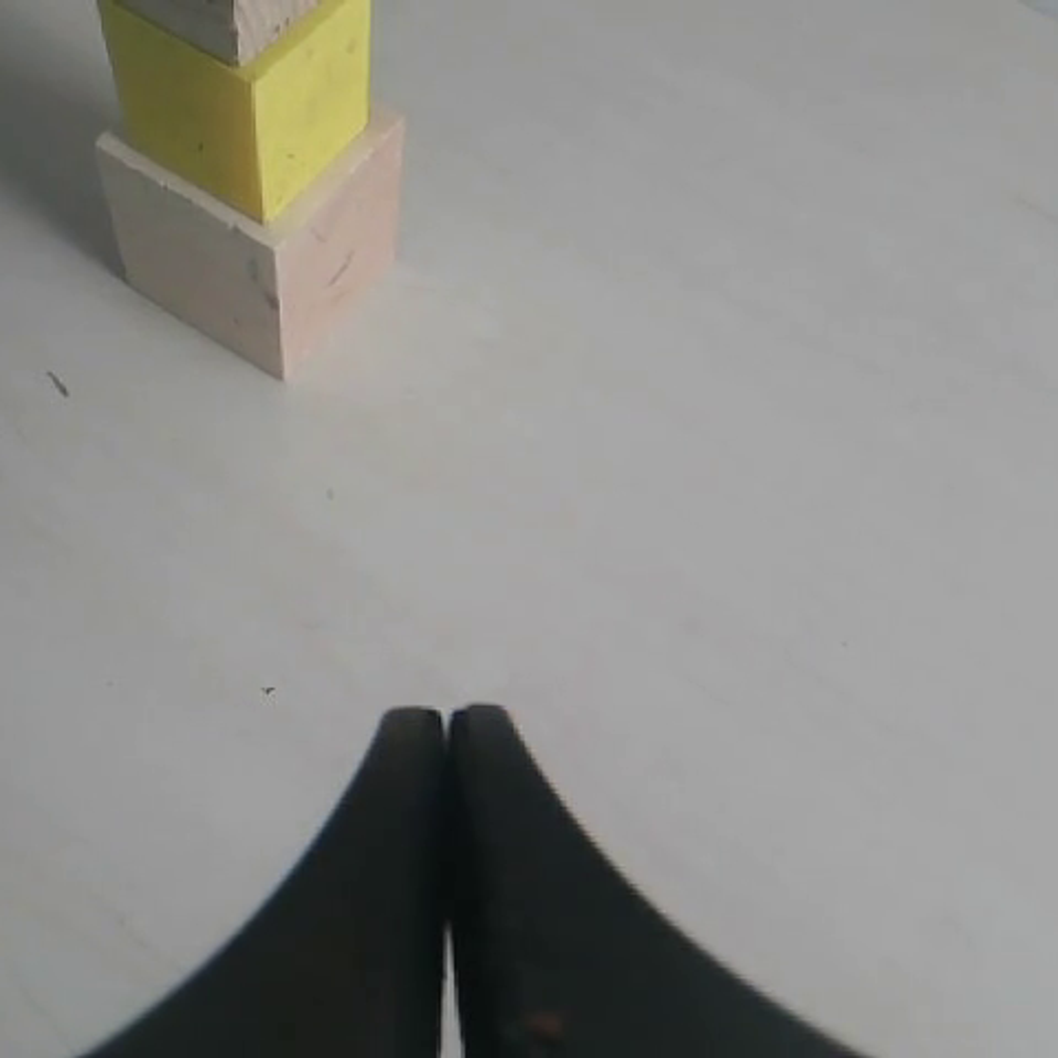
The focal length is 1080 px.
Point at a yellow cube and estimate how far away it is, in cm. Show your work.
Location: (252, 131)
Opposite edges: (124, 111), (369, 111)
Size in the image = 369 - 124 = 245 px
Real size: about 8.2 cm
Depth = focal length * real size / size in the image = 1080 * 8.2 / 245 = 36.1 cm
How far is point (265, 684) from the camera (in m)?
0.375
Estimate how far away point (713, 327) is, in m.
0.464
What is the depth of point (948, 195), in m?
0.513
